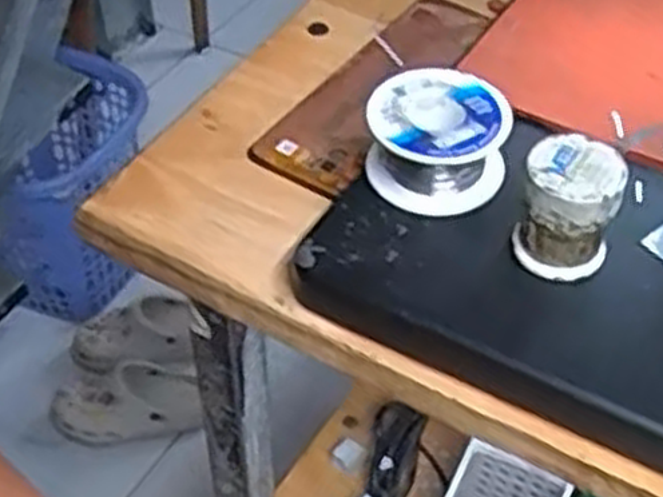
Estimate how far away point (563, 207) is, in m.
0.35
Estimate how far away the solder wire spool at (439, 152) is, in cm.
40.9
